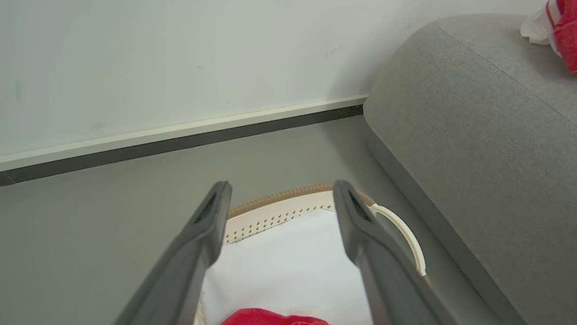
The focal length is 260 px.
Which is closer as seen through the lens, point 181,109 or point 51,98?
point 51,98

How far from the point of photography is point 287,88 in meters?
0.601

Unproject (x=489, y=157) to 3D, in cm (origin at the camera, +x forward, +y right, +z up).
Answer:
(38.5, 29.7, 0.8)

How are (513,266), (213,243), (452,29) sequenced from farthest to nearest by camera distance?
(452,29), (513,266), (213,243)

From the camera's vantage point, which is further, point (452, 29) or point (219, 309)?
point (452, 29)

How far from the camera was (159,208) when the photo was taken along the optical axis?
48.7 cm

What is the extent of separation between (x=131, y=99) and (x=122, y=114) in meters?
0.039

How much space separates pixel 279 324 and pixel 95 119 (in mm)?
472

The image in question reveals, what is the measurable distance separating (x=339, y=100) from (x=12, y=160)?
2.370 ft

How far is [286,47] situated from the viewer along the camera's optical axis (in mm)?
519

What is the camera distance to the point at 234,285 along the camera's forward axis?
0.366 m

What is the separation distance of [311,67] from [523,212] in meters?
0.457

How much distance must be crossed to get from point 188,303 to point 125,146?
1.801ft

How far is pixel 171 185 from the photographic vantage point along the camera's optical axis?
1.719 ft

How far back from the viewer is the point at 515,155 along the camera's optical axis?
1.172 feet

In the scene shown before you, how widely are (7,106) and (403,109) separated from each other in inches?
27.02

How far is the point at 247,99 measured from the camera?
0.577 meters

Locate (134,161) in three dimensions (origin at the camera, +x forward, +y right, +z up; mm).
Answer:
(544, -342, 3)

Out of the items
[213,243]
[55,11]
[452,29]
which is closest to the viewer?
[213,243]

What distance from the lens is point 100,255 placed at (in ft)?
1.351

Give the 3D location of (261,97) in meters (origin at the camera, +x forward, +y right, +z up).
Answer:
(0.589, -0.063, 0.149)

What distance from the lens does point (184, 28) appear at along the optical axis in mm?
408
